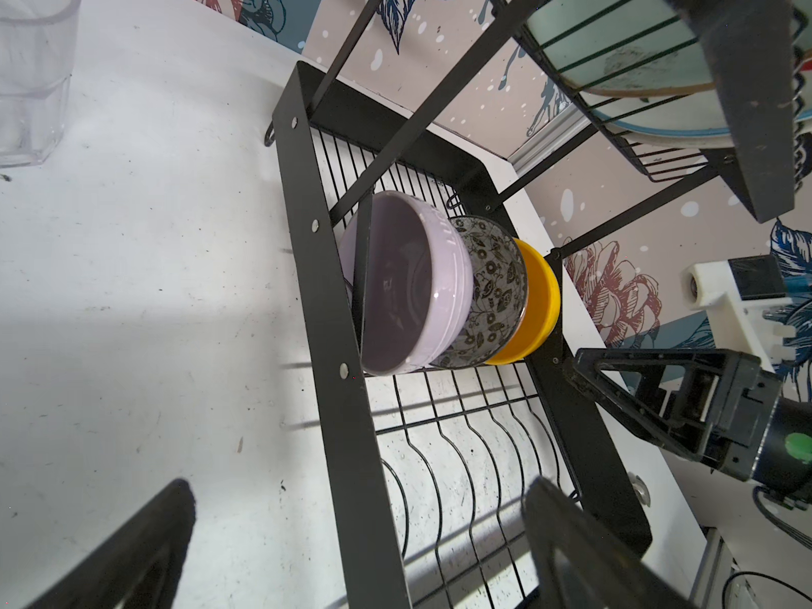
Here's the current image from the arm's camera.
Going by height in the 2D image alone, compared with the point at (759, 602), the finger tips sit higher.
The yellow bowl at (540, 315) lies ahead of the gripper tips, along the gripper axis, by 18.0 centimeters.
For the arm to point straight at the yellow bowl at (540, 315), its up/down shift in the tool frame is 5.0 centimeters down.
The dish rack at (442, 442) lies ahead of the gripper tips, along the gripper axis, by 14.3 centimeters.
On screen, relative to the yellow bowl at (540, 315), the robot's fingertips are lower.
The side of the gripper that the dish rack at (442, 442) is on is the right.
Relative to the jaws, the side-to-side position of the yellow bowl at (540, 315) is 15.2 centimeters to the right.
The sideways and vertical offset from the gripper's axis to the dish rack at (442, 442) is 7.4 centimeters to the right and 14.2 centimeters down.
